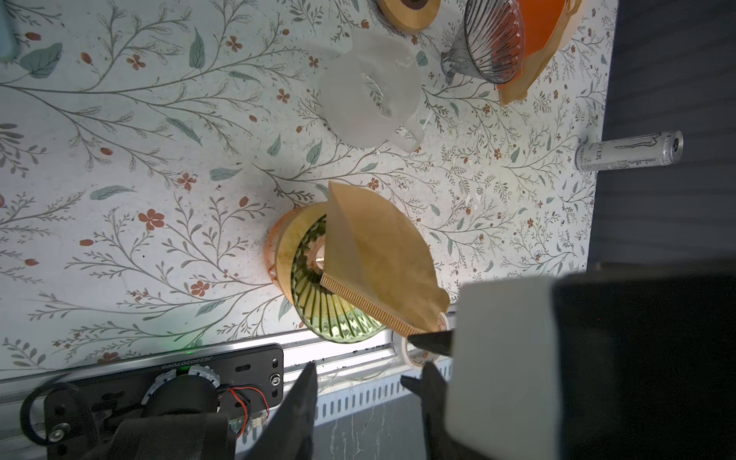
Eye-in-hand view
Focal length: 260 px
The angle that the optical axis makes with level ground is 62°.
